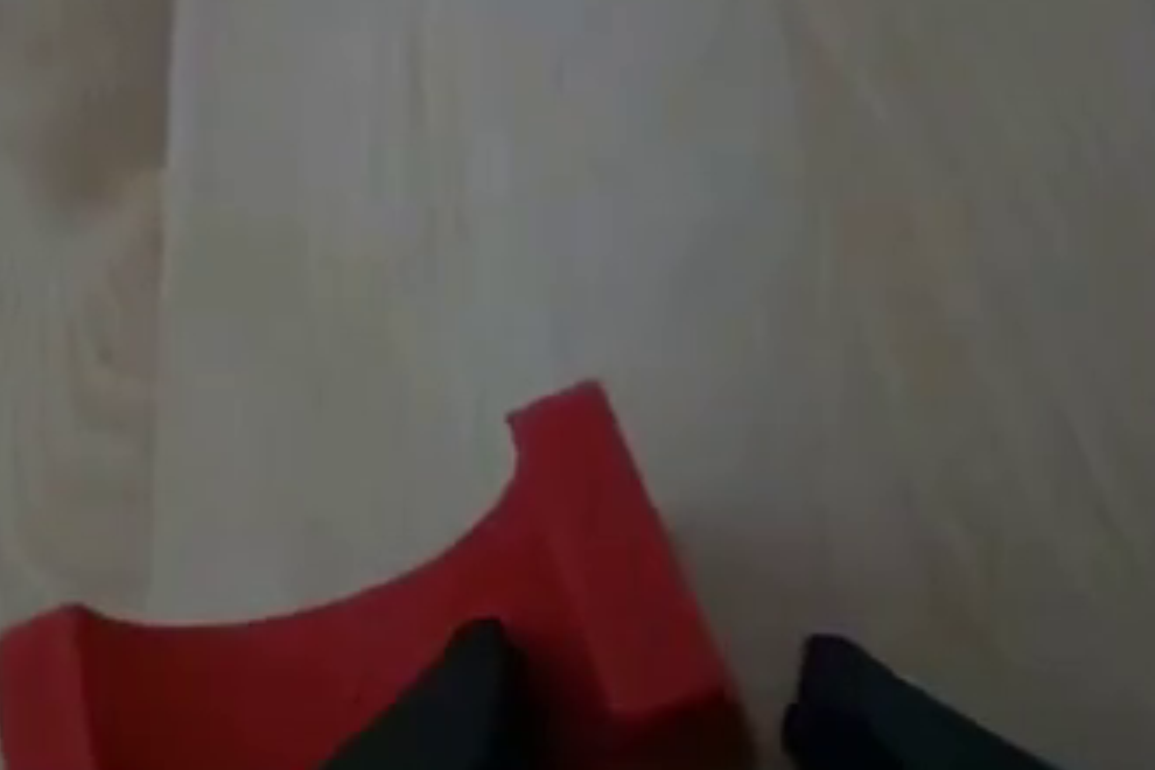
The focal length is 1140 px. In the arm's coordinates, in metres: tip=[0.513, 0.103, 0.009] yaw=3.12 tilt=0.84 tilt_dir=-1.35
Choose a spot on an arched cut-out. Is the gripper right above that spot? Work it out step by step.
Arched cut-out: at (341, 687)
Going straight down, the gripper lands at: (646, 689)
Error right in the image ≈ -0.028 m
Error up in the image ≈ -0.001 m
Image right, in the arm's axes = (cos(yaw), sin(yaw)) = (cos(3.12), sin(3.12)) = (-1.000, 0.022)
Image up, in the arm's axes = (-sin(yaw), cos(yaw)) = (-0.022, -1.000)
Move = error right × image right + error up × image up = -0.028 × (-1.000, 0.022) + (-0.001) × (-0.022, -1.000) = (0.028, 0.000) m
Goal = tip + move = (0.513, 0.103) + (0.028, 0.000) = (0.541, 0.103) m
Length of the move = √(0.028² + 0.000²) = 0.028 m
Lined up (within 0.02 m)? 0.028 ≥ 0.02, so no
